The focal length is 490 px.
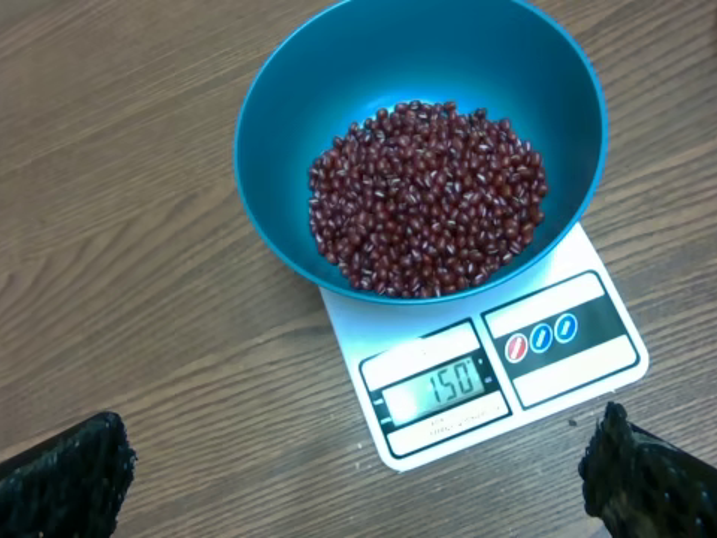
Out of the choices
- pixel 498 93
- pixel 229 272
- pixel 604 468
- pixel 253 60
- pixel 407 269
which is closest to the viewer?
pixel 604 468

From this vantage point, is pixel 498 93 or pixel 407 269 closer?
pixel 407 269

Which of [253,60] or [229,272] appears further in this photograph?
[253,60]

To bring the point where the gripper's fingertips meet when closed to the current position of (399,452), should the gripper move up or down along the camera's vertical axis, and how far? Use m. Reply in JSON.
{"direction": "down", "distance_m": 0.063}

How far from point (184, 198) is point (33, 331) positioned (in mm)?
137

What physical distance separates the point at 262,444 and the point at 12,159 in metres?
0.310

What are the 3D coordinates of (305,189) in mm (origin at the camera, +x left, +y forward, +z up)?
(30, 281, 46)

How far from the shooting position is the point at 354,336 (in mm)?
277

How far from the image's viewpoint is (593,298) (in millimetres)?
261

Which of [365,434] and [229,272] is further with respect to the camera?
[229,272]

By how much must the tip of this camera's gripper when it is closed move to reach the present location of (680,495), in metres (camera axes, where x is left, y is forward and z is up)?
(-0.047, -0.024, 0.000)

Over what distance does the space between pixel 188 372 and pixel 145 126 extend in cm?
19.9

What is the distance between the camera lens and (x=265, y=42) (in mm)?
386

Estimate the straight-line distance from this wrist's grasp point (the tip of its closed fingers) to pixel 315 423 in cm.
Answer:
19.8

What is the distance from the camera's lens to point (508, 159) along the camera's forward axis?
26.0 centimetres

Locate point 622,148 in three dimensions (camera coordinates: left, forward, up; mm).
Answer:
(-169, 307, 77)

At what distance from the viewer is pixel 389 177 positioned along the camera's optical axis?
10.49 inches

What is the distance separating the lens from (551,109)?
0.246m

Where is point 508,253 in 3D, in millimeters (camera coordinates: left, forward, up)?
(-75, 241, 8)

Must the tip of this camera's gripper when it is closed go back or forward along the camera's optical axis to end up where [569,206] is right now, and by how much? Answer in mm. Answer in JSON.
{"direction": "forward", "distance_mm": 115}

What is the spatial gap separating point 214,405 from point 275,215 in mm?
131

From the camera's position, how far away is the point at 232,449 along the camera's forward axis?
28.7 cm

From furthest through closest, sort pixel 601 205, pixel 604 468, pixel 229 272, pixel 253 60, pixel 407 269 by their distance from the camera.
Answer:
pixel 253 60
pixel 229 272
pixel 601 205
pixel 407 269
pixel 604 468

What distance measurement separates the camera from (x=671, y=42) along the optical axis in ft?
1.069

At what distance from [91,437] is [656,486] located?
9.5 cm

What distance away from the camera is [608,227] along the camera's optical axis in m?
0.292

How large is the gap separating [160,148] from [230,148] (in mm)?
57
